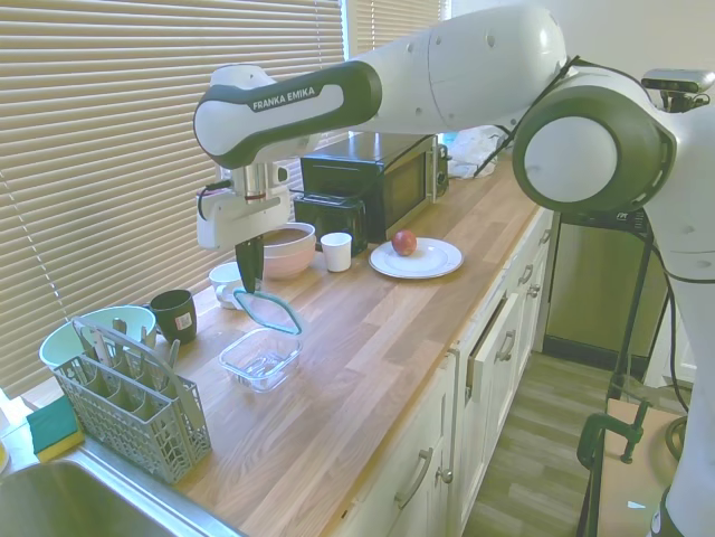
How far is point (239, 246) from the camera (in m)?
0.722
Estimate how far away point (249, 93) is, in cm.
49.9
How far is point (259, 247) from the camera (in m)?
0.748
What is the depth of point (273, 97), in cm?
48.4
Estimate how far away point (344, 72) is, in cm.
44.5
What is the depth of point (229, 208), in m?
0.655
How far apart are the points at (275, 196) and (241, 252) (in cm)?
11.3
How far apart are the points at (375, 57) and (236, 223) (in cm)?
33.7
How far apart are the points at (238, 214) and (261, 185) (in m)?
0.057
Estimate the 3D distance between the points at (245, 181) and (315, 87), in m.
0.244
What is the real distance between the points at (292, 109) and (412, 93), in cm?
13.1
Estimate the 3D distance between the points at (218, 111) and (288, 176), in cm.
24.5
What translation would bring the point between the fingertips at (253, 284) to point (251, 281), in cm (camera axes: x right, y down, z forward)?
0.2, -0.6, -1.6
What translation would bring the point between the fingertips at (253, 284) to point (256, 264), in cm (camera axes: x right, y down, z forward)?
1.0, -3.5, -1.6
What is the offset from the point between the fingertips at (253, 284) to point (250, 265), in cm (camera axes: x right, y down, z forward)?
0.4, -3.3, -3.3
